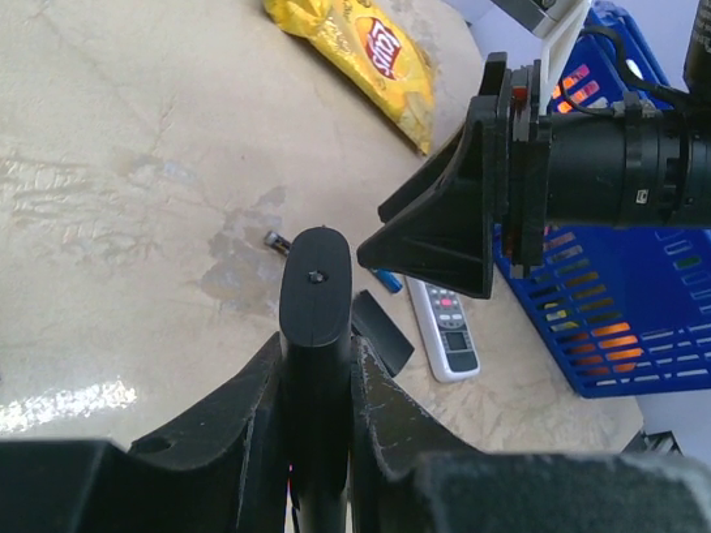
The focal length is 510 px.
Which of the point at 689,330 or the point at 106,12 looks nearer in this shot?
the point at 106,12

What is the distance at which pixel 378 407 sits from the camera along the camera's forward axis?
0.306 ft

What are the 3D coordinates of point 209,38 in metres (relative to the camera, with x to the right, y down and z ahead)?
(-0.114, -0.178, 0.392)

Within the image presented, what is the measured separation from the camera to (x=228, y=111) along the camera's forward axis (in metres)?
0.376

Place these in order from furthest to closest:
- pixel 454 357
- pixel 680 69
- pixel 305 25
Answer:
pixel 680 69, pixel 305 25, pixel 454 357

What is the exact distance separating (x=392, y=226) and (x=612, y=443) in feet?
1.635

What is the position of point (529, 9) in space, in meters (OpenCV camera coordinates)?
(0.071, -0.105, 0.206)

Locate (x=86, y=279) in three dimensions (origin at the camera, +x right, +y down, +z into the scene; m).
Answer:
(-0.138, 0.007, 0.258)

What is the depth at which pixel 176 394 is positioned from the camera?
0.268 meters

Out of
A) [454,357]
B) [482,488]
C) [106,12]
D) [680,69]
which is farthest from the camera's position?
[680,69]

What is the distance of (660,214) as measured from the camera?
0.760ft

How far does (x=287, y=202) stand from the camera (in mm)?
382

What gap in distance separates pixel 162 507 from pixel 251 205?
32.2 centimetres

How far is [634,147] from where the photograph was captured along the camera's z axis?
8.83 inches

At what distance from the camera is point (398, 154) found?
52.2cm

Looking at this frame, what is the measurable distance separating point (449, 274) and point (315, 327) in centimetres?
19.1

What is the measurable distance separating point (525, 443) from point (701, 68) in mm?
369

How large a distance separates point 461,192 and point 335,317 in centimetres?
16.2

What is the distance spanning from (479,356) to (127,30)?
1.290 feet

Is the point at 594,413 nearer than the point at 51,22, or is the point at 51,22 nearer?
the point at 51,22

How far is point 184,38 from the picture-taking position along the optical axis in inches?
14.72

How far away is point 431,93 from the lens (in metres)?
0.574

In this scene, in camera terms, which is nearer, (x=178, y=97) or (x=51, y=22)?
(x=51, y=22)
